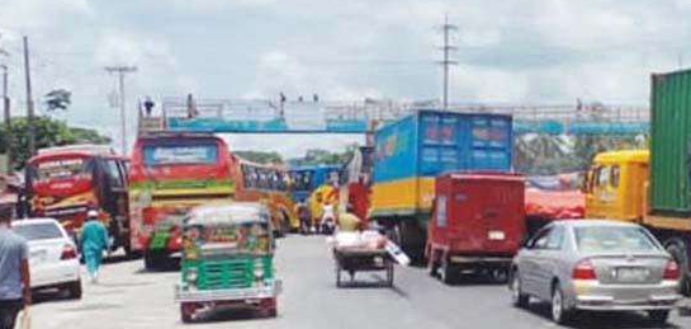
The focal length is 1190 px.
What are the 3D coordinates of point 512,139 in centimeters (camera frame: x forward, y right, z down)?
(2746, 387, -59)

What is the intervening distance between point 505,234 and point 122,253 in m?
19.8

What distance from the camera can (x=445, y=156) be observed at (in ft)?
88.0

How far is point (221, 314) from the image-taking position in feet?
60.3

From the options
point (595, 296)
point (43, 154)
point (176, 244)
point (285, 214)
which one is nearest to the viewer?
point (595, 296)

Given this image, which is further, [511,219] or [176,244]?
[176,244]

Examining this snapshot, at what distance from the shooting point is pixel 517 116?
62.3 metres

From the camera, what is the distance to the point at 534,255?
56.5ft

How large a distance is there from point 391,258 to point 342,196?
68.3 feet

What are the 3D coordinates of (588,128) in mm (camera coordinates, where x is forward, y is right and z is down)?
(64385, 13233, -1930)

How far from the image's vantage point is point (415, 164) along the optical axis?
2668 centimetres

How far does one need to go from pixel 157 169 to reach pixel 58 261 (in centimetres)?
744

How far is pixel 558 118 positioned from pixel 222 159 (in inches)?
1466

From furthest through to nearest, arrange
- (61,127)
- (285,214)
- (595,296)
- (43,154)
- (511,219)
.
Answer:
(61,127)
(285,214)
(43,154)
(511,219)
(595,296)

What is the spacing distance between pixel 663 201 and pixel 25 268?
11.5 meters

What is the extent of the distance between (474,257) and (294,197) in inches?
1274

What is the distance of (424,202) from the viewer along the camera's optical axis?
26.4 metres

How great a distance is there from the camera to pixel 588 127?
64.4m

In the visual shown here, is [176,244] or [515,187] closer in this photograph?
[515,187]

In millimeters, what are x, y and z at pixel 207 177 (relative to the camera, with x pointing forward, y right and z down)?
(29214, -3369, 309)

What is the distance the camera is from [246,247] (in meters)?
17.7

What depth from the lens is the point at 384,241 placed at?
22323 millimetres

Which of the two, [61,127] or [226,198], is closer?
[226,198]
